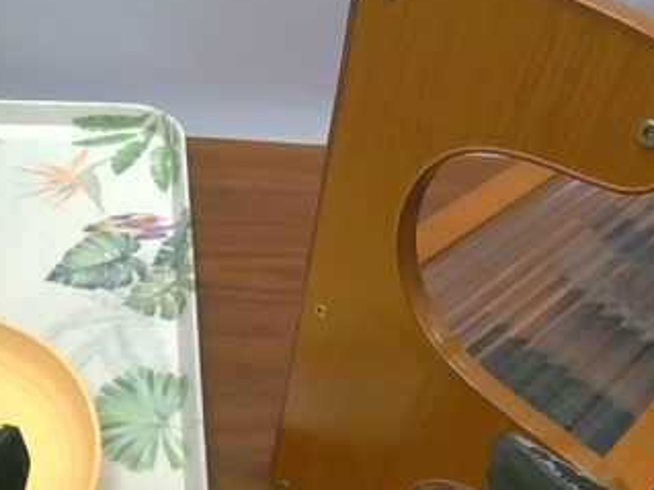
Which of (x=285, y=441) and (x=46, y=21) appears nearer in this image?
(x=285, y=441)

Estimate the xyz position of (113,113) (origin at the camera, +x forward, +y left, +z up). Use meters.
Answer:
(0.660, 0.175, 0.106)

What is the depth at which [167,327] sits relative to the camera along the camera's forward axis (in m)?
0.502

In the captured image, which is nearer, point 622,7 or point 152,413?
point 622,7

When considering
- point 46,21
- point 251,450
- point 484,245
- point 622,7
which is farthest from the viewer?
point 46,21

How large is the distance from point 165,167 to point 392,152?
396 millimetres

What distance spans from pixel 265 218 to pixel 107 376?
0.190 m

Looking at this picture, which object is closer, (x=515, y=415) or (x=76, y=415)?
(x=515, y=415)

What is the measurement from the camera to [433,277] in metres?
0.361

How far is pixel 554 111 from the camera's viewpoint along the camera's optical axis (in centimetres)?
21.4

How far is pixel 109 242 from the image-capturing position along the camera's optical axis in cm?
55.2

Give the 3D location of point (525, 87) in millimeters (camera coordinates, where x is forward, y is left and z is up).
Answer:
(217, -52, 41)

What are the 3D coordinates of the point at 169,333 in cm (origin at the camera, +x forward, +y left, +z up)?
(49.8, 10.0, -5.6)

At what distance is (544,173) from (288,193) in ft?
0.837

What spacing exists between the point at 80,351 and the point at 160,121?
24.3cm

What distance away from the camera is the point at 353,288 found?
0.301 m

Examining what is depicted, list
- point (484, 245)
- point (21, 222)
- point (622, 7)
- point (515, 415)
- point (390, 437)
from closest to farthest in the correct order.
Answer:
1. point (622, 7)
2. point (515, 415)
3. point (390, 437)
4. point (484, 245)
5. point (21, 222)

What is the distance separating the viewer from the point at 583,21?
0.655 ft

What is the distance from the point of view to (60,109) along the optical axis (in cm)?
64.9

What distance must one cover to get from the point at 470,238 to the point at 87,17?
0.406 meters

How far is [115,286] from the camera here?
523mm

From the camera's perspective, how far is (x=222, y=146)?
666 millimetres

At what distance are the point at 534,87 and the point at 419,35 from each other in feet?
0.127
